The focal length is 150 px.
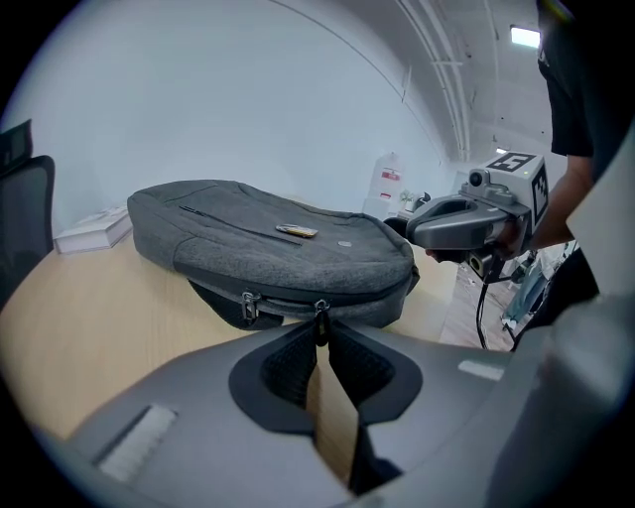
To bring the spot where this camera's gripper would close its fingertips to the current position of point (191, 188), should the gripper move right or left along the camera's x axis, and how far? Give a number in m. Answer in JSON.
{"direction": "left", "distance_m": 0.242}

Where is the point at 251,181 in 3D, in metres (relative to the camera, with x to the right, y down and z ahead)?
(-0.408, -0.406, 0.813)

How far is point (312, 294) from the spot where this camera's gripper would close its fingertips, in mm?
23

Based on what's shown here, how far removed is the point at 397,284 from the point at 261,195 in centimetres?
36.6

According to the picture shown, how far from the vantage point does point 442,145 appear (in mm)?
2231

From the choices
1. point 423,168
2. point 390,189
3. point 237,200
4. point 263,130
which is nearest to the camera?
point 237,200

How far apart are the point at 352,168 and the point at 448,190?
172.30 inches

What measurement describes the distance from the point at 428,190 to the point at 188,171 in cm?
359.2

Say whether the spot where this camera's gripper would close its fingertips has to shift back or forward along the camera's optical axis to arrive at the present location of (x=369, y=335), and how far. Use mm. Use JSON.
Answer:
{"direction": "back", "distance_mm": 35}

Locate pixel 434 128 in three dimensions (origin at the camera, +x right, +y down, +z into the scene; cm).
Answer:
(197.6, -207.7, 177.9)

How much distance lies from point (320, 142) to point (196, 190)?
39.05 inches

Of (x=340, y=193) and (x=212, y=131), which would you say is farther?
(x=340, y=193)

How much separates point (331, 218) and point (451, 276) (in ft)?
1.063

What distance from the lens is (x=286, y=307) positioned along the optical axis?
11.5cm

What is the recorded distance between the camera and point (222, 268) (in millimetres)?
115

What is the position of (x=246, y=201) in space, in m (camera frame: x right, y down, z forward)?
(-0.153, -0.098, 0.289)

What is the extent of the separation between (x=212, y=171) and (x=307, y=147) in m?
0.611

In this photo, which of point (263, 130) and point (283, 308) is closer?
point (283, 308)

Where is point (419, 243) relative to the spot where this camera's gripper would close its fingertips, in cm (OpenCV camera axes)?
(8.7, -5.8, 1.8)

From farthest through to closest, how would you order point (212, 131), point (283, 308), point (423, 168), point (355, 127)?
1. point (423, 168)
2. point (355, 127)
3. point (212, 131)
4. point (283, 308)

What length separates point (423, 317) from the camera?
16.1 cm

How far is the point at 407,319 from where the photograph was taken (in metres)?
0.156

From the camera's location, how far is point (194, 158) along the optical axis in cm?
57.2

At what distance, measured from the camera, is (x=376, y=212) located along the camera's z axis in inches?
56.30

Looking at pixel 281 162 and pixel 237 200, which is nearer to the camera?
pixel 237 200

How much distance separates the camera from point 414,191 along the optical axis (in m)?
2.173

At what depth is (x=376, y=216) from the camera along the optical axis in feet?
4.709
